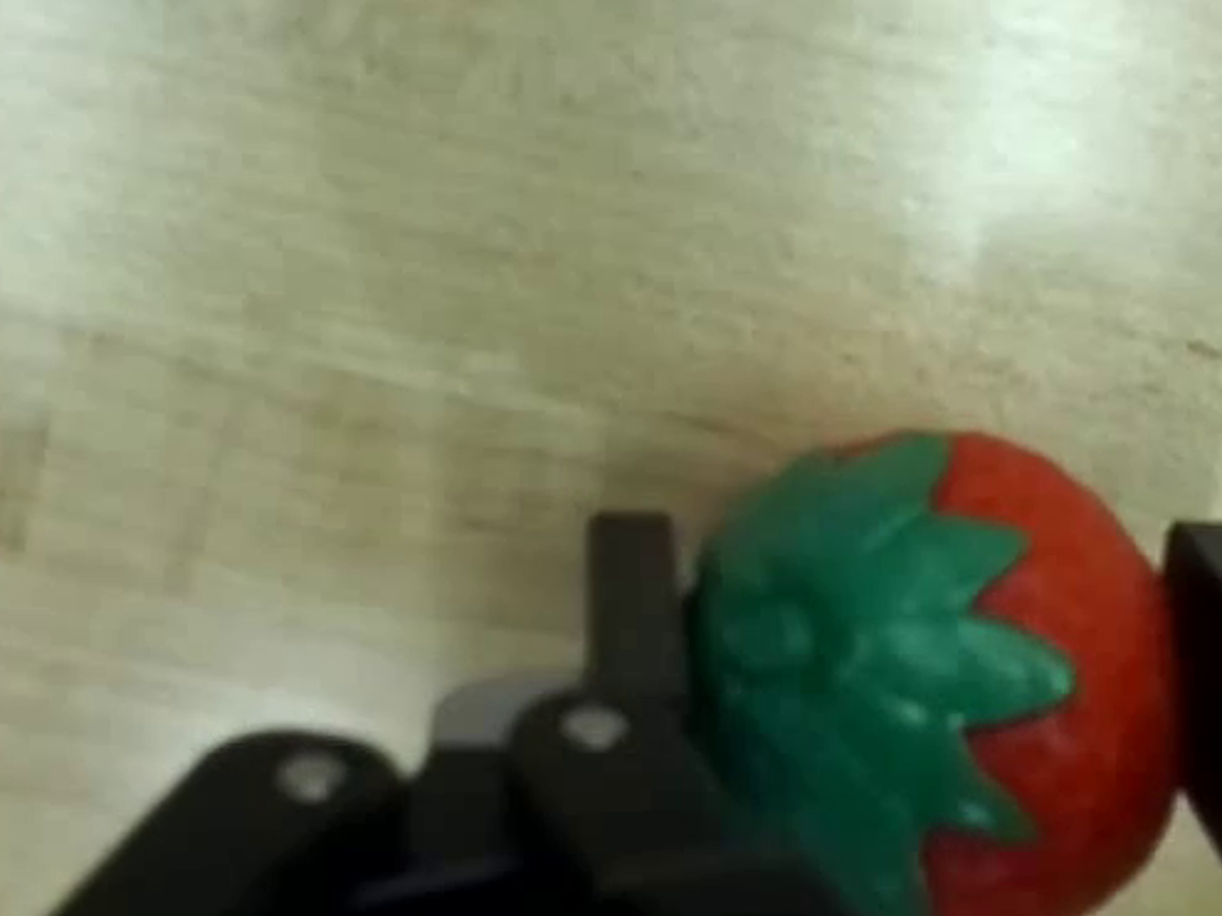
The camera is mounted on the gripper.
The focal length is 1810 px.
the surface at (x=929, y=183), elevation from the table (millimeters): 0
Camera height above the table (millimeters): 165
